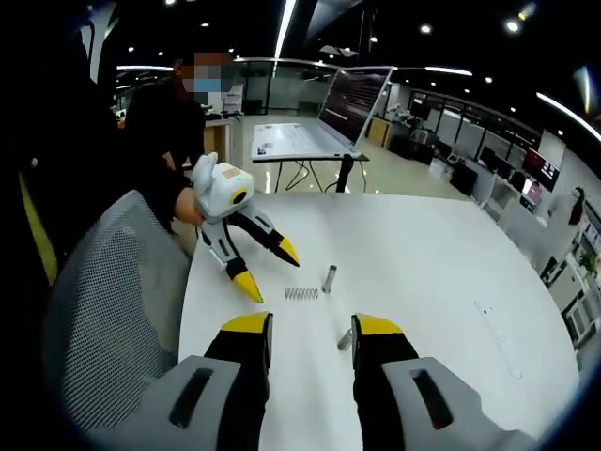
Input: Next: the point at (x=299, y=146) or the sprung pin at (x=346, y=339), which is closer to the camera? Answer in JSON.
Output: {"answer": "sprung pin at (x=346, y=339)"}
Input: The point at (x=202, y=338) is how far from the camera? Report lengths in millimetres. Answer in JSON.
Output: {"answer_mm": 221}
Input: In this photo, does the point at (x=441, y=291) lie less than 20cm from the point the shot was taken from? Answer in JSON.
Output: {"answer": false}
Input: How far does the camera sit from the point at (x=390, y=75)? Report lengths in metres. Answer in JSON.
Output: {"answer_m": 0.32}
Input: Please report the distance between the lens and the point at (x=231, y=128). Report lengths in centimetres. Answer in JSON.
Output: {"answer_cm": 175}
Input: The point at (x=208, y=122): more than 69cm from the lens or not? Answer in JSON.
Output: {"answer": true}
